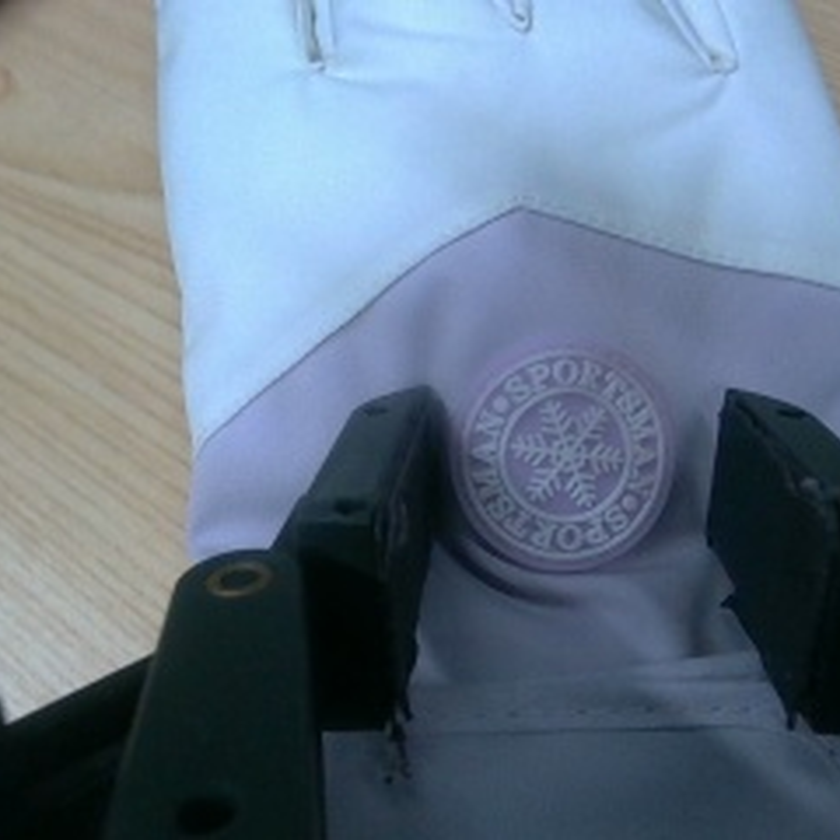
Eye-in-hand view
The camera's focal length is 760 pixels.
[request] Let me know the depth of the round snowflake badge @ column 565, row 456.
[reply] Around 9.8cm.
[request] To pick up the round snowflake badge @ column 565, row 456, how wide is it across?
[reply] It measures about 2.7cm.
